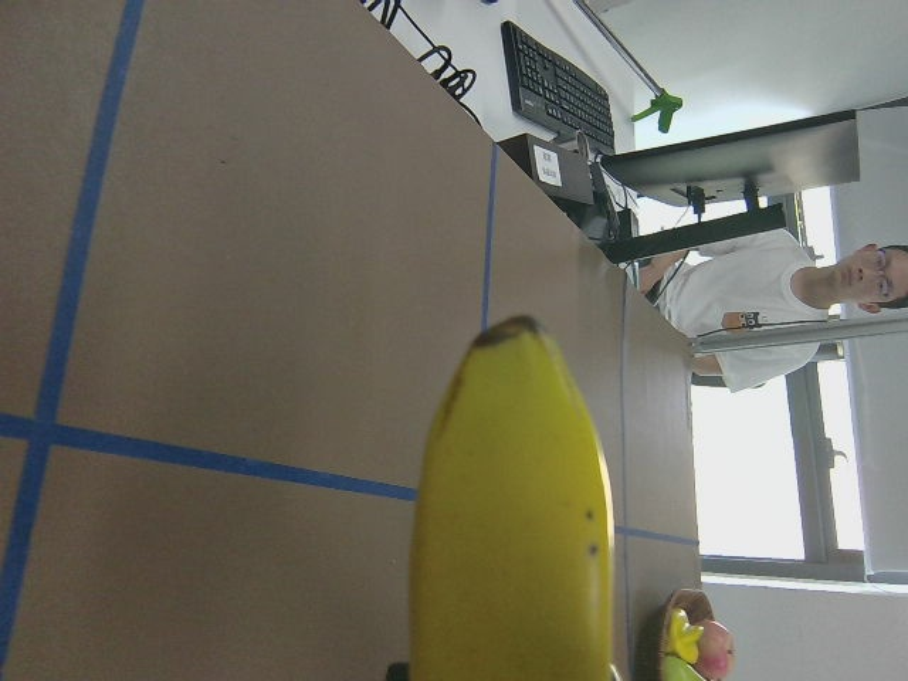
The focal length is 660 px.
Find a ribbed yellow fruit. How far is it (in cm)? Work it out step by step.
Location: (515, 531)
Edge pixels: (419, 498), (609, 498)
Span in pixels = 609 - 419 = 190 px
Real span: about 3.3 cm
Distance from the camera = focal length * real span / span in pixels = 660 * 3.3 / 190 = 11.5 cm
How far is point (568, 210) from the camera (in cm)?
78.9
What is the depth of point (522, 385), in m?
0.117
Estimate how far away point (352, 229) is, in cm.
47.8
